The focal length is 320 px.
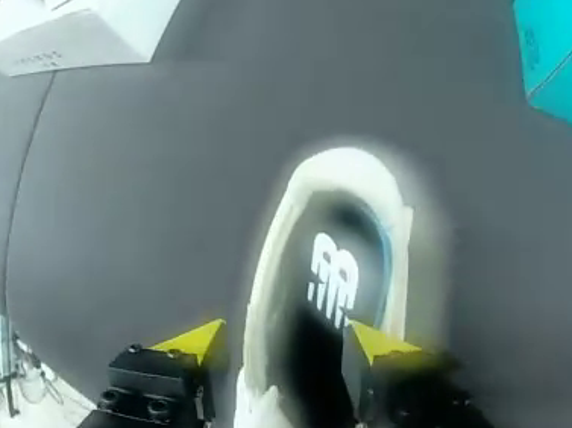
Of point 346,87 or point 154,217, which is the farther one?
point 154,217

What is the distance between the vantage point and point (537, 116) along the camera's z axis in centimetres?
20.8

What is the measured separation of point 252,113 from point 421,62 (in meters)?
0.153

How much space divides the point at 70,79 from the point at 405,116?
40.4 centimetres

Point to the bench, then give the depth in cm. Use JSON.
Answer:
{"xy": [120, 175], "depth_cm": 28.5}

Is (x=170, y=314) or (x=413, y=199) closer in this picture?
(x=413, y=199)

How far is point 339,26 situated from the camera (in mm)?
255

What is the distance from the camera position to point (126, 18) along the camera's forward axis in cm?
24.0

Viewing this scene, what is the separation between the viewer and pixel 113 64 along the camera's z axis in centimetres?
30.9

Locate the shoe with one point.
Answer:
[331,272]

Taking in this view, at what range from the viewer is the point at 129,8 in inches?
9.30

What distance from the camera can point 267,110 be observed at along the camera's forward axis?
0.259m

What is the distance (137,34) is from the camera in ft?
0.861

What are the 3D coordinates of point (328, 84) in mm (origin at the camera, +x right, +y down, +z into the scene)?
(35, -108, 251)

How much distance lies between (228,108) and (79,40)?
0.195m

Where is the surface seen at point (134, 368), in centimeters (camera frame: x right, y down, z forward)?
(-4.5, 4.6, 8.0)

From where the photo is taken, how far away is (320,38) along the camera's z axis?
25.7 centimetres

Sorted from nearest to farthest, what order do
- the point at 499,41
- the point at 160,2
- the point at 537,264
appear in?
the point at 537,264
the point at 499,41
the point at 160,2

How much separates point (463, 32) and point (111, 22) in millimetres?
327
